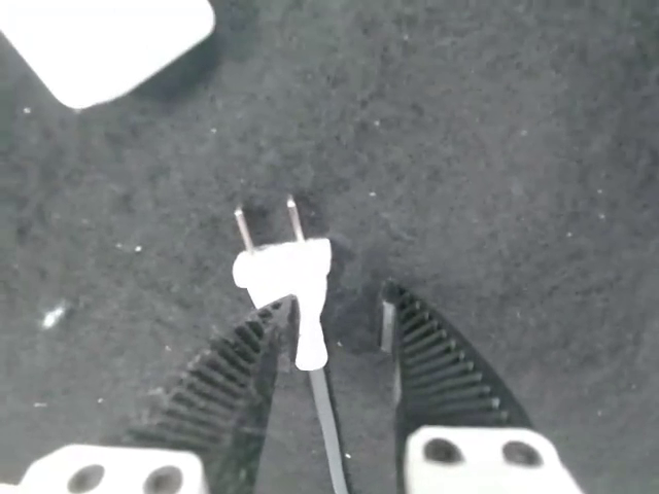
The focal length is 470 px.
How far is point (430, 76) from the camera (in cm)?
9.6
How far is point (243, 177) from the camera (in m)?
0.106
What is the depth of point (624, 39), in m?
0.093
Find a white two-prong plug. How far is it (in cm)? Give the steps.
Location: (273, 272)
Endpoints: (235, 281), (327, 284)
Size in the image = √((327 - 235)² + (284 - 281)²) = 92 px
Actual size ≈ 2.3 cm
Depth = focal length · actual size / size in the image = 470 · 2.3 / 92 = 11.8 cm
